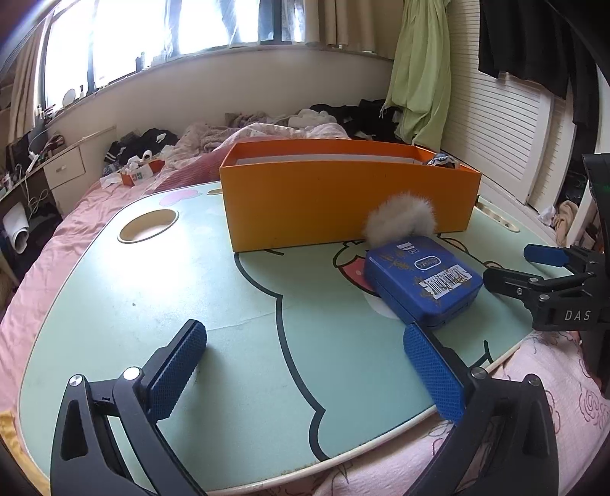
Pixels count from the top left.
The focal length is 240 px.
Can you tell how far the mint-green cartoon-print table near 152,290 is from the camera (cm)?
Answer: About 14.0 centimeters from the camera.
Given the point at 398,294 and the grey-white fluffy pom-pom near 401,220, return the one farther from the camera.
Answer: The grey-white fluffy pom-pom near 401,220 is the farther one.
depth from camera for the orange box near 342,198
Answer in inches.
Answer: About 6.5 inches.
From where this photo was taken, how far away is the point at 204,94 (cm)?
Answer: That's 100.9 centimeters.
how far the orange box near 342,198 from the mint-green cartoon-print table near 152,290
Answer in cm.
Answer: approx 15.3 centimeters
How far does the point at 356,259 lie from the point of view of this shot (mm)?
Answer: About 170 millimeters from the camera.
